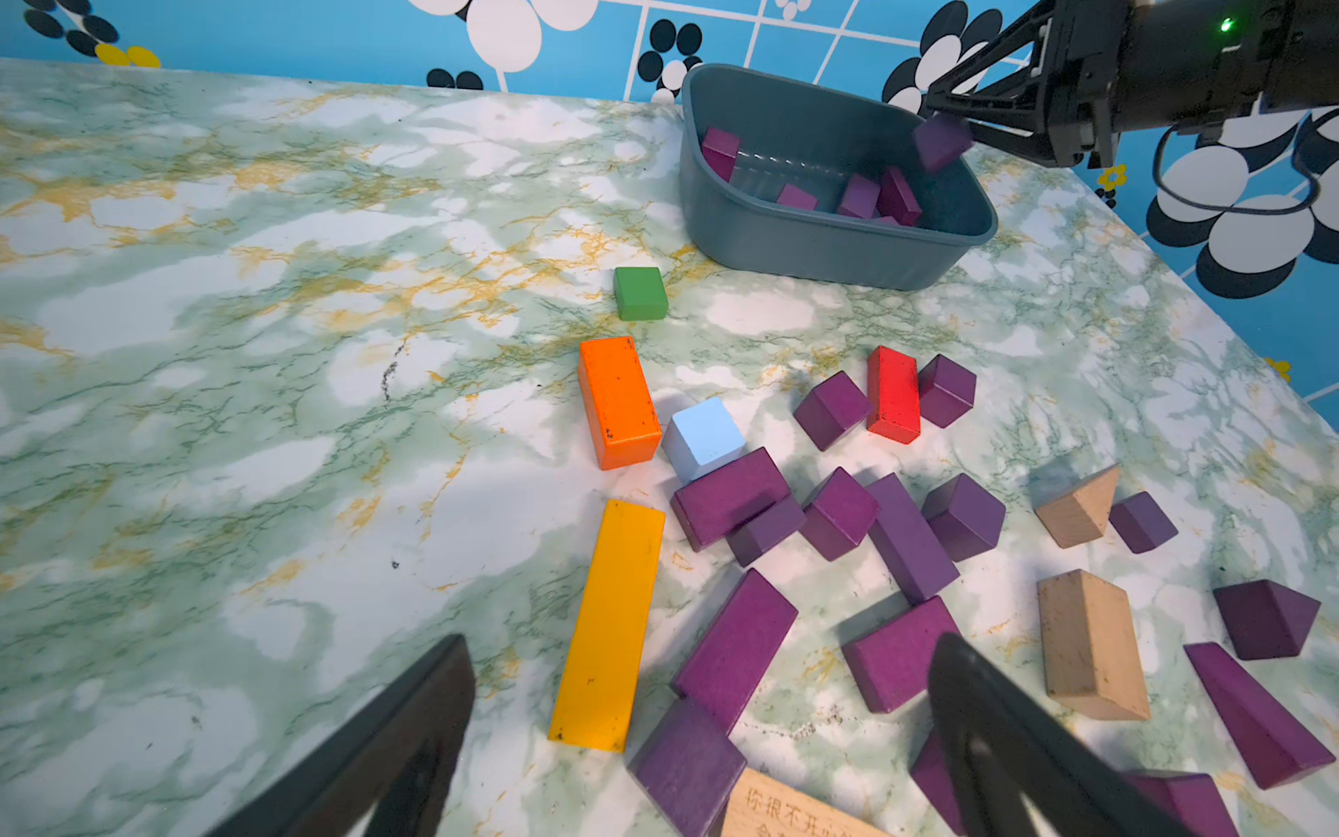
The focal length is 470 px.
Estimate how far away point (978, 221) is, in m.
0.37
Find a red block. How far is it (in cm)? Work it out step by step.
Position in the image: (895, 390)
Opposite edges: (893, 439), (895, 351)
Size in the image = √((895 − 893)² + (439 − 351)²) = 88 px
Physical size ≈ 6.1 cm
Depth = focal length × physical size / size in the image = 470 × 6.1 / 88 = 32.6 cm
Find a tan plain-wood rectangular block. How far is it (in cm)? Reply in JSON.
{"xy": [1090, 649], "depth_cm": 23.5}
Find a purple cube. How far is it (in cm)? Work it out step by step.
Position in the image: (727, 664)
Opposite edges: (708, 629), (766, 669)
Size in the image = √((766 − 708)² + (669 − 629)²) = 70 px
Physical size ≈ 3.0 cm
Depth = focal length × physical size / size in the image = 470 × 3.0 / 70 = 20.1 cm
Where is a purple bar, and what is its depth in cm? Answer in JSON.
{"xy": [736, 492], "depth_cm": 24.5}
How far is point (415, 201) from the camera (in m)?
0.31
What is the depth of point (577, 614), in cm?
21.0
